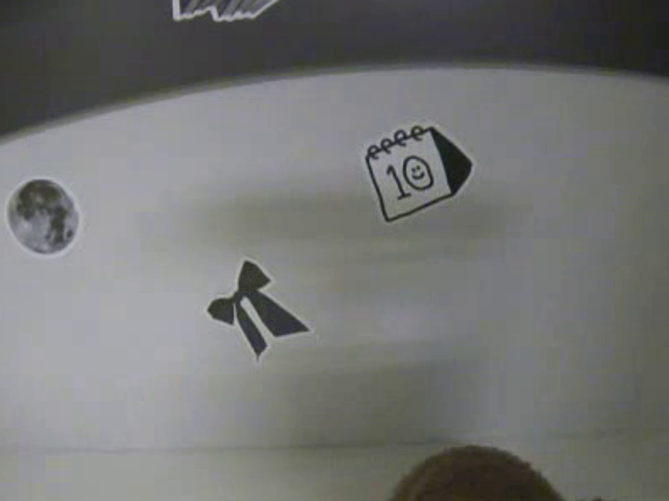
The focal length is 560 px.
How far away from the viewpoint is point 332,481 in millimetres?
248

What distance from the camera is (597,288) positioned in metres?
0.24

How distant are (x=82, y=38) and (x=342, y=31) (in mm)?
119

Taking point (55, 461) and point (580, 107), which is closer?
point (580, 107)

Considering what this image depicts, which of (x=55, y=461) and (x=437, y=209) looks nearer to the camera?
(x=437, y=209)

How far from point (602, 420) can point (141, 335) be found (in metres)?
0.26

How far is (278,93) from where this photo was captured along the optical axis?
22.9cm

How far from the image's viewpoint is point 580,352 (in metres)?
0.25

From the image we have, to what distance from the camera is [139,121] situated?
23.5 cm

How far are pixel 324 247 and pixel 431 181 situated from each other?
0.06m

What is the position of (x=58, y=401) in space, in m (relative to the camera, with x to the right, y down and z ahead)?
(-0.166, 0.092, 0.282)

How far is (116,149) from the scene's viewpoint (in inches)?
9.43

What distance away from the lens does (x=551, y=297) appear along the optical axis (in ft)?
0.80

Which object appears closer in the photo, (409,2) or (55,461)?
(409,2)

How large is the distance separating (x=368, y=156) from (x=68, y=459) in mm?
264

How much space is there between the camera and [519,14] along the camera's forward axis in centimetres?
20.9

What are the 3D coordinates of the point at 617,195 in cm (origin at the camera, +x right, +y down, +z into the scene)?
(12.7, -3.7, 22.7)

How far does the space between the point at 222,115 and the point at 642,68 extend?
0.19 metres

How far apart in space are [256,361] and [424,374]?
85 mm

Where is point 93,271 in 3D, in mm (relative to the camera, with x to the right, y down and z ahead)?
(-121, 6, 258)

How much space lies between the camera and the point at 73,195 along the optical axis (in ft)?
0.81
